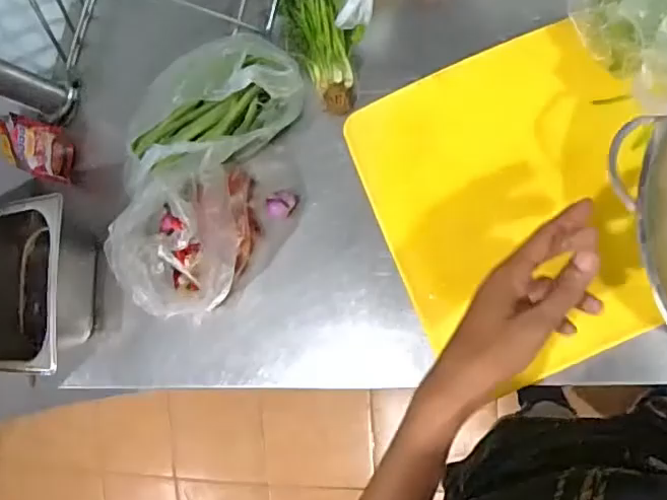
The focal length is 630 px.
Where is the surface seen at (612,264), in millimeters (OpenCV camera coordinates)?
(233, 10, 487)

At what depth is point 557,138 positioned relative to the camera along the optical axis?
20.49 inches

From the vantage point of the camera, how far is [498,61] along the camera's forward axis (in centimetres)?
54.3

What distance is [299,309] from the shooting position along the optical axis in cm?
60.5

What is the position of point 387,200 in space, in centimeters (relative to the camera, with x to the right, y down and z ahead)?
(4.7, -4.4, 56.6)

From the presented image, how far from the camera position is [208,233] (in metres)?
0.547

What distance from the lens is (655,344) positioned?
19.05 inches

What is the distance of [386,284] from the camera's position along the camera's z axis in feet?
1.924

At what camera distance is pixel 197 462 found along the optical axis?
62.70 inches

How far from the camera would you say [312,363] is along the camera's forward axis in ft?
1.973

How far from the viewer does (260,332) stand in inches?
24.32

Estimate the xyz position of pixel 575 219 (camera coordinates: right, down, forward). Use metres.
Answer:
(0.164, -0.023, 0.407)
